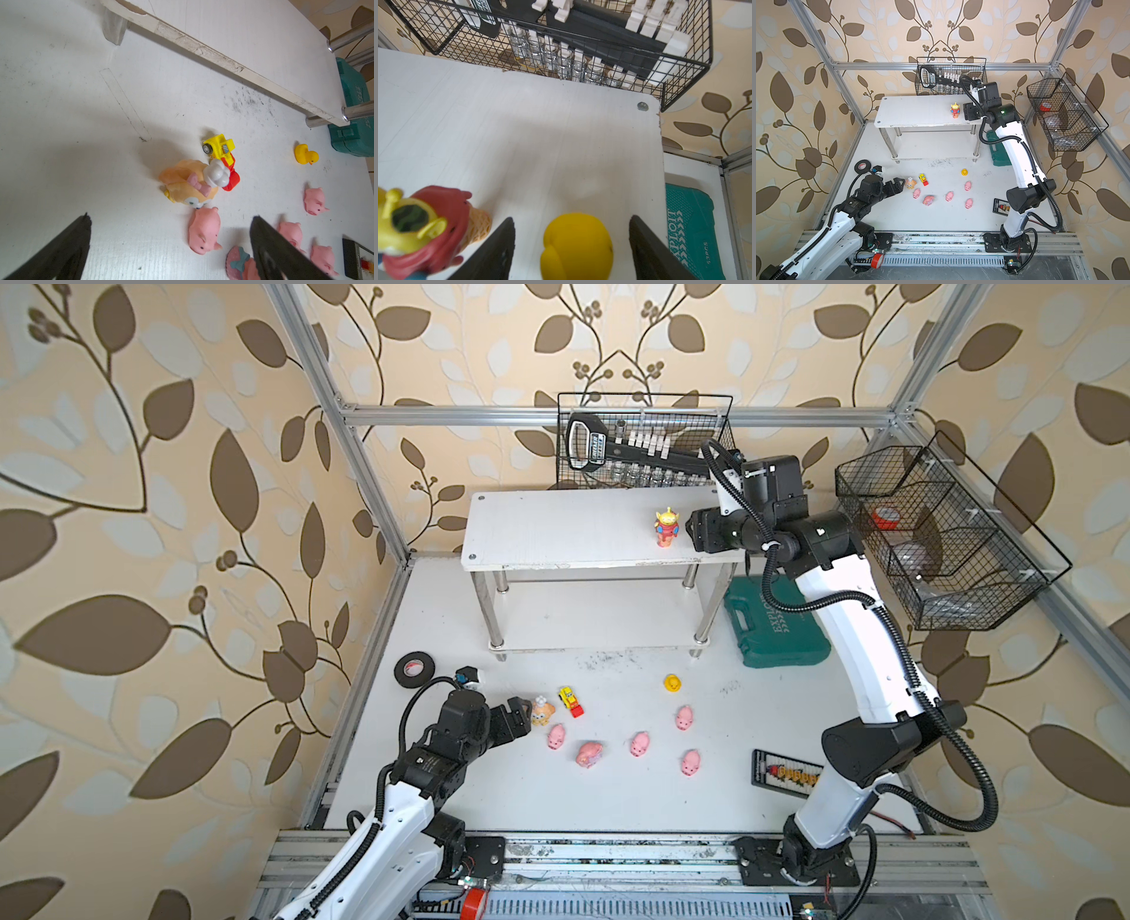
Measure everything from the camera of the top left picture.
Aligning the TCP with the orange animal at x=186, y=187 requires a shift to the right.
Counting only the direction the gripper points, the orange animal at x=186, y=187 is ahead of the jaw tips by 4.7 centimetres.
